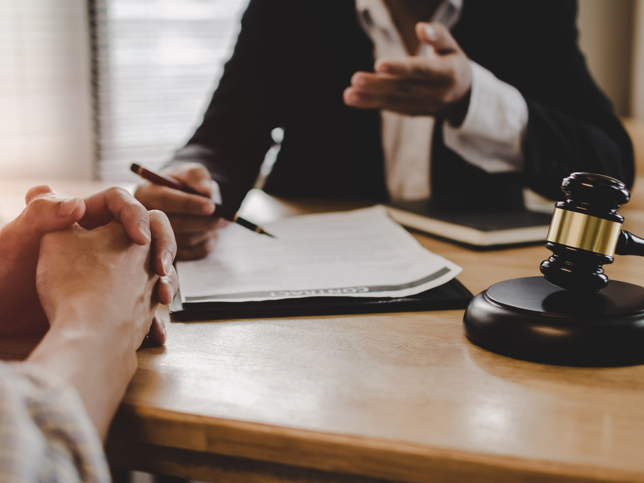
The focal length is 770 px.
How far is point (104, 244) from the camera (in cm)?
45.0
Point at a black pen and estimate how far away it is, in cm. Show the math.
Location: (191, 190)
Edges: (131, 164), (274, 237)
Apparent span = √((274 − 131)² + (237 − 164)²) = 161 px
True span ≈ 13.0 cm
Depth = focal length × true span / apparent span = 770 × 13.0 / 161 = 62.2 cm
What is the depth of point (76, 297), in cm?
41.7
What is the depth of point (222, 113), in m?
0.883
